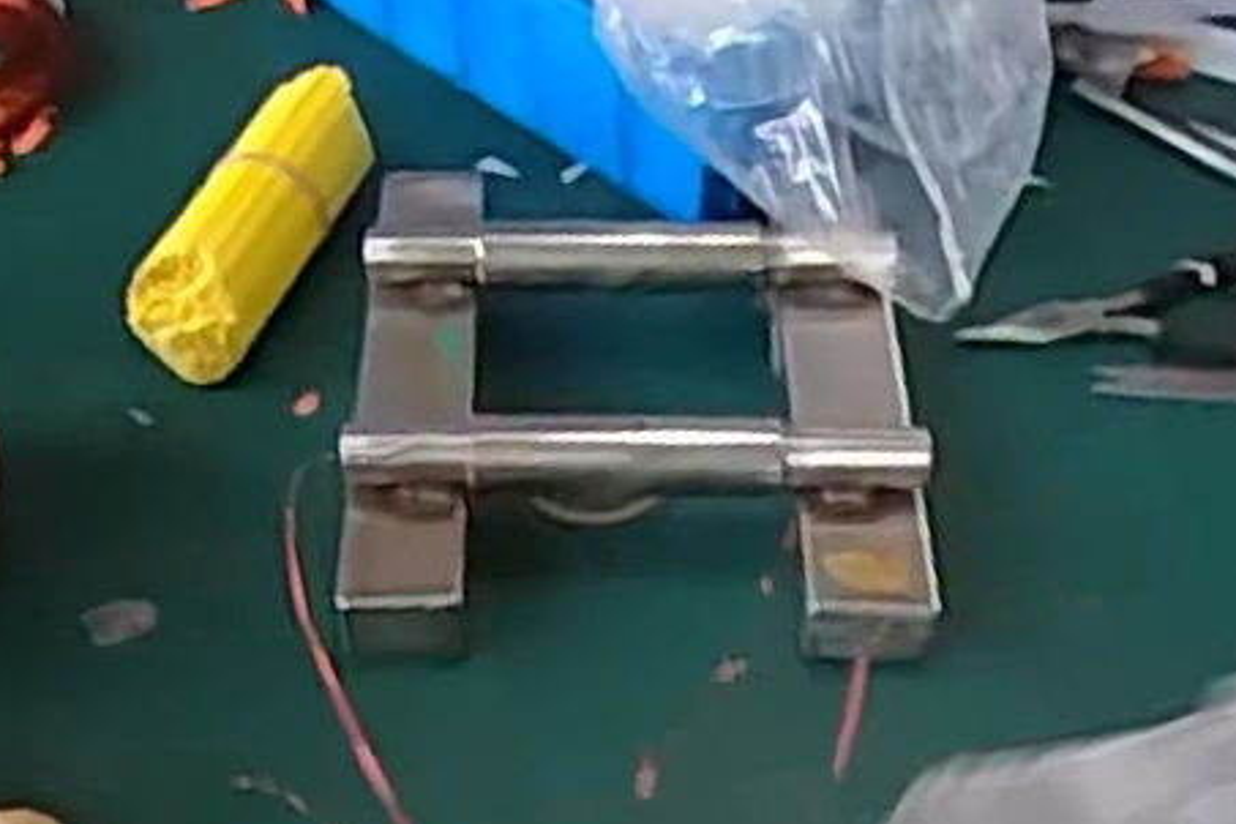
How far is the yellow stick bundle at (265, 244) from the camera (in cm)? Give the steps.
Opposite edges: (348, 75), (157, 362)
True size ≈ 12.6 cm
Size in the image = √((348 - 157)² + (362 - 75)²) = 345 px
Focal length ≈ 1860 px
Depth = focal length · true size / size in the image = 1860 · 12.6 / 345 = 67.9 cm
